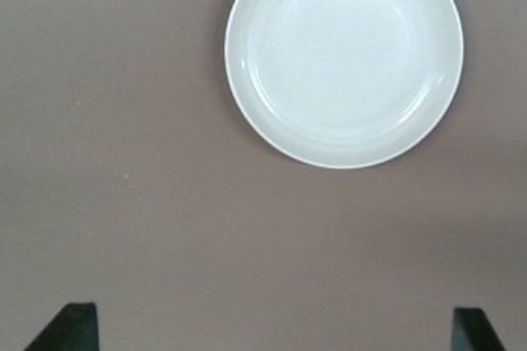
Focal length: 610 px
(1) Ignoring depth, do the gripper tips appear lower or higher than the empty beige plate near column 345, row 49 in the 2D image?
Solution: In the 2D image, the gripper tips appear lower than the empty beige plate near column 345, row 49.
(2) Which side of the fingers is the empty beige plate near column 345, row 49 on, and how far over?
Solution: Estimate: 3.6cm right.
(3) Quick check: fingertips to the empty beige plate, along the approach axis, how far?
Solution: Around 36.5cm to go.
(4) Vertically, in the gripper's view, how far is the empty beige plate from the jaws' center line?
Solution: Move 6.4cm up.
